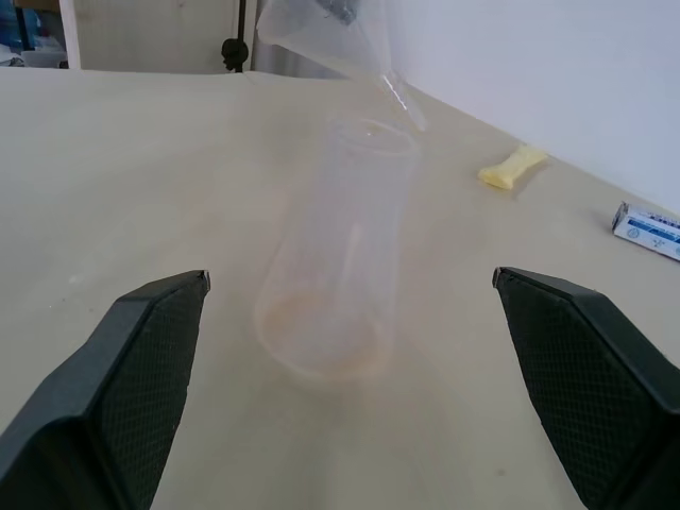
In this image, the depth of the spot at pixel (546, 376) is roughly 0.08 meters.
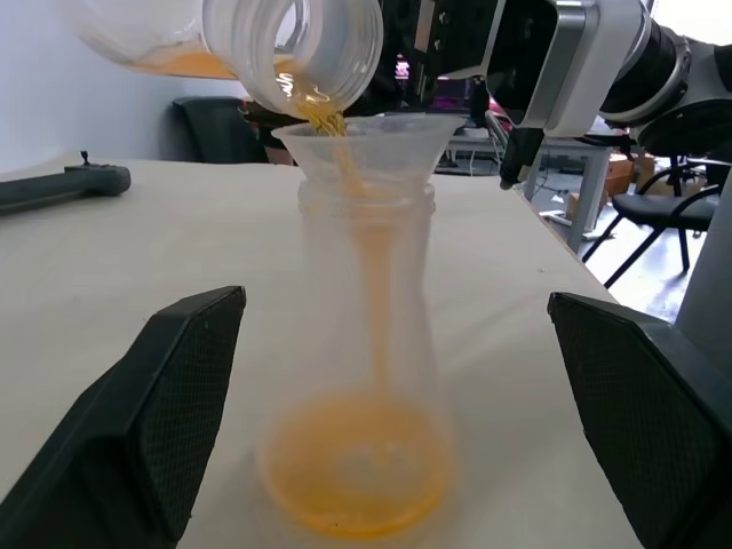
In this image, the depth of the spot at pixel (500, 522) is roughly 0.18 meters.
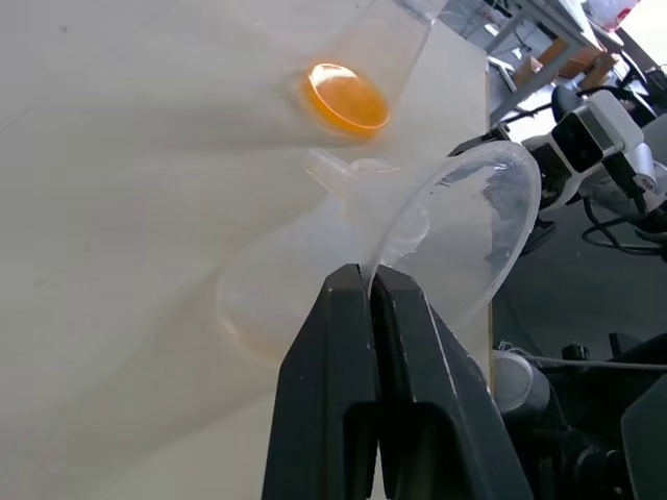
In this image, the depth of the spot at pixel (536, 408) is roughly 0.46 meters.
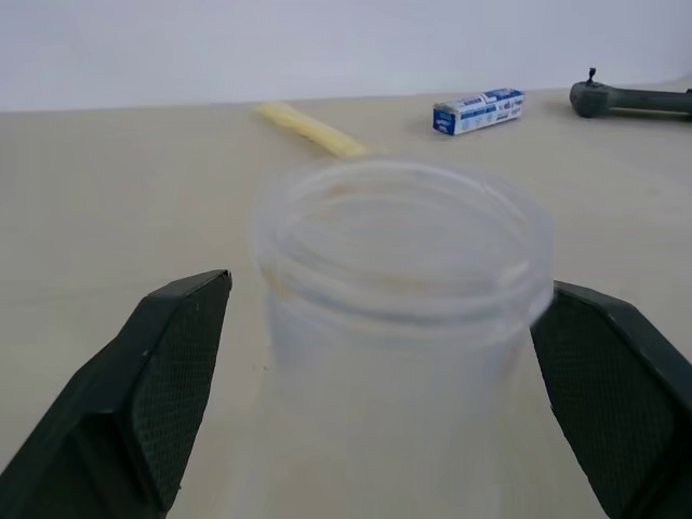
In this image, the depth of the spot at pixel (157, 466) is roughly 0.06 meters.
